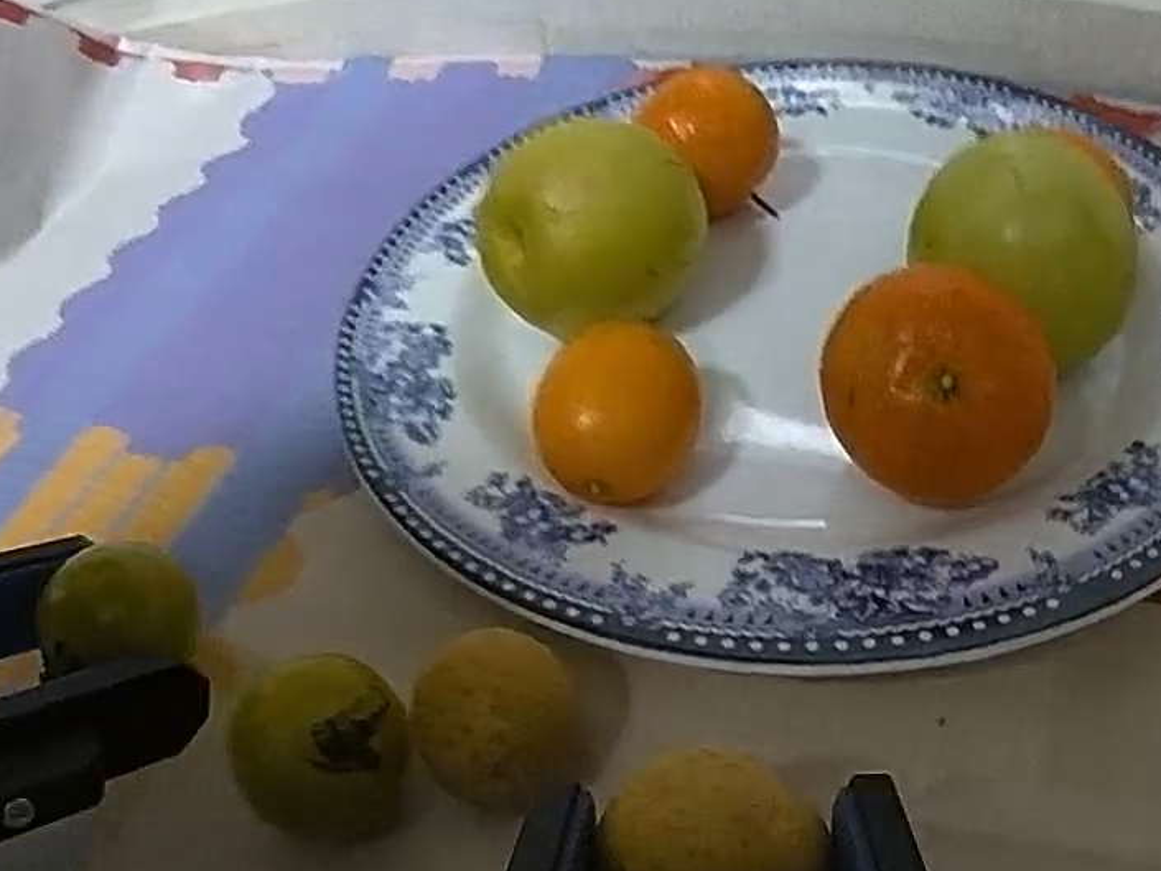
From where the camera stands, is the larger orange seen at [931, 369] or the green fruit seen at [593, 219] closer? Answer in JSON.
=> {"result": "larger orange"}
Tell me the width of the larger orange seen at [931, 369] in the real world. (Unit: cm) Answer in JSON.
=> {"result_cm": 4.1}
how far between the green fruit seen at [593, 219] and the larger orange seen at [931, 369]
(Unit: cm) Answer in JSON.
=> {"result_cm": 7.8}
